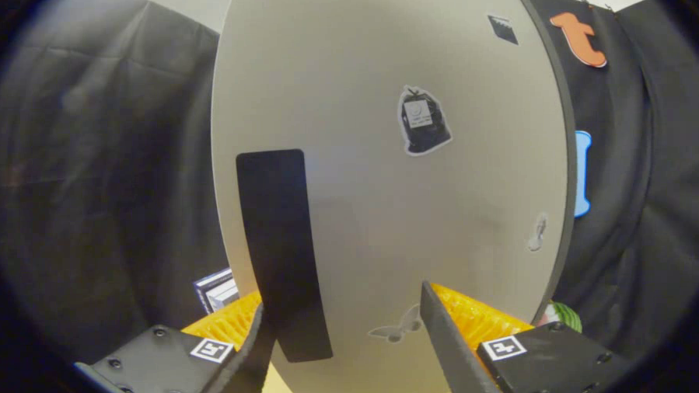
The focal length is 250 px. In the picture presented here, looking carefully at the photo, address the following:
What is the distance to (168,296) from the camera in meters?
0.64

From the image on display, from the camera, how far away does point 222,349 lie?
0.228 ft

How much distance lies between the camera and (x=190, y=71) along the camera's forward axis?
67.6 centimetres

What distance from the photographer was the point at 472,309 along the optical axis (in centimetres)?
10.3

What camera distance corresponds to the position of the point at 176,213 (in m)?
0.70

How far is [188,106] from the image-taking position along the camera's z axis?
2.326ft

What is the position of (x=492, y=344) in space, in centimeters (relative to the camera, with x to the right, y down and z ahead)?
(5.1, 6.3, 6.7)

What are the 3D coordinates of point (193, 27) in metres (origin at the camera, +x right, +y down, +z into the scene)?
(-0.612, -0.726, 0.615)

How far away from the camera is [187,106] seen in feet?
2.31

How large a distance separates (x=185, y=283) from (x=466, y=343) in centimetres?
92.2

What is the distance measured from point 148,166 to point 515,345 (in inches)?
34.90

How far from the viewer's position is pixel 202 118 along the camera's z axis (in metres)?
0.77

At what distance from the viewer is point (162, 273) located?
63.7cm

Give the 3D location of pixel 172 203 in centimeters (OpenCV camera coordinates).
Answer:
(-57.8, 3.4, 68.6)

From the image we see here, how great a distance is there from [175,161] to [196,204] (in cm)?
18.3
